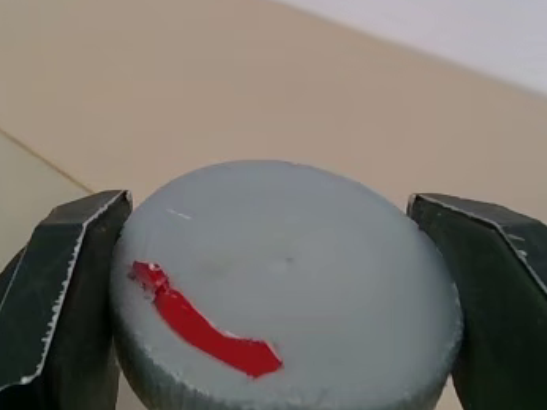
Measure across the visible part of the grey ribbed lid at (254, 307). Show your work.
Actual span ≈ 4.3 cm
Edges: (115, 268), (449, 363)
Apparent span = √((449 - 115)² + (363 - 268)²) = 347 px
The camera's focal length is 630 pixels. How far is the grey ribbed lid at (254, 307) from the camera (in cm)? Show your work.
Distance from the camera = focal length × actual span / apparent span = 630 × 4.3 / 347 = 7.8 cm
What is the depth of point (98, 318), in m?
0.076
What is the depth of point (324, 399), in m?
0.067
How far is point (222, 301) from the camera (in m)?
0.077
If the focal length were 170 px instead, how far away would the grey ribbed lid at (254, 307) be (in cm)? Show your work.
Distance from the camera = focal length × actual span / apparent span = 170 × 4.3 / 347 = 2.1 cm
